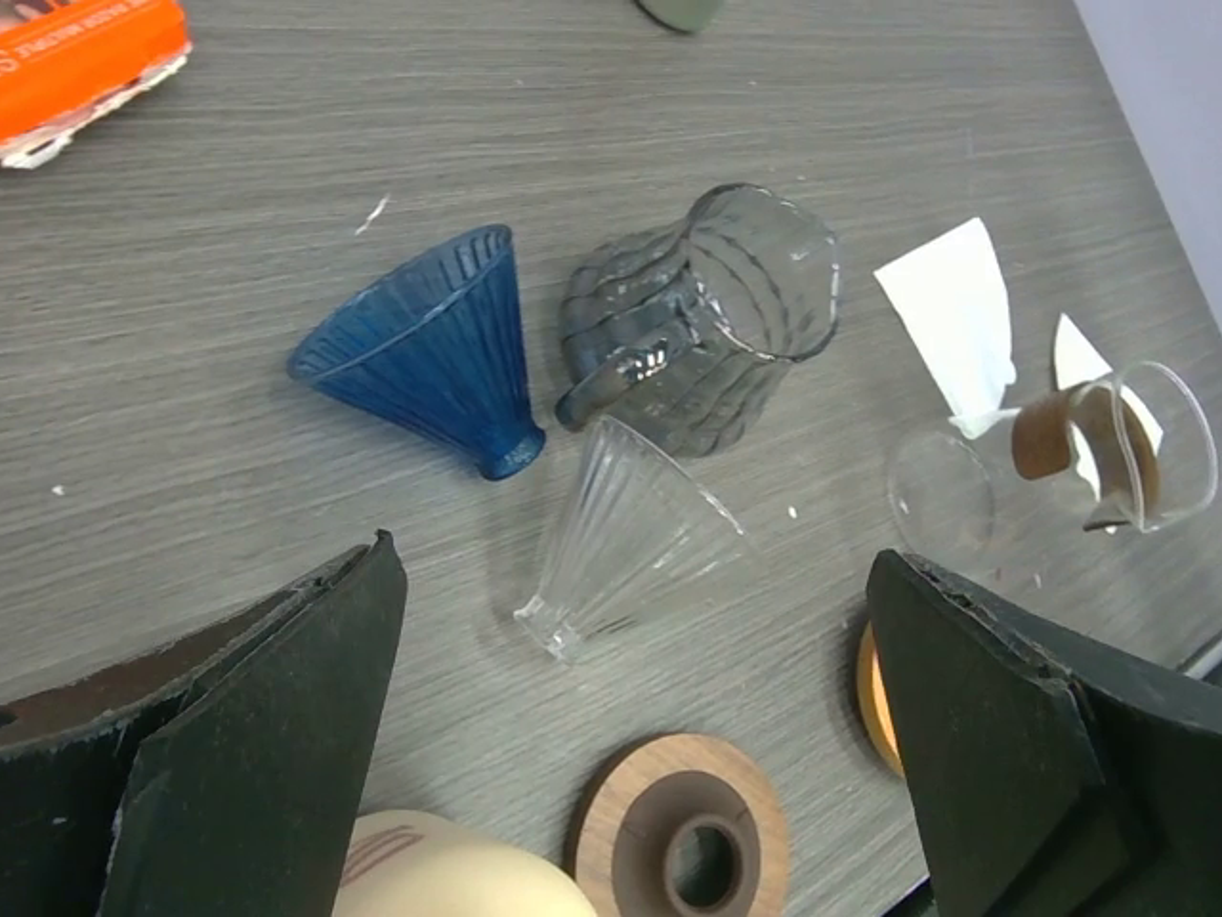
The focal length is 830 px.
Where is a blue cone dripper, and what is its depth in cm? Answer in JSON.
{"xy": [411, 354], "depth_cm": 27.4}
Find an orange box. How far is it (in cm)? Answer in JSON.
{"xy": [18, 67], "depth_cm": 26.6}
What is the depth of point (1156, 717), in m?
0.069
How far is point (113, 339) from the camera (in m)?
0.292
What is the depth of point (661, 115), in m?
0.449
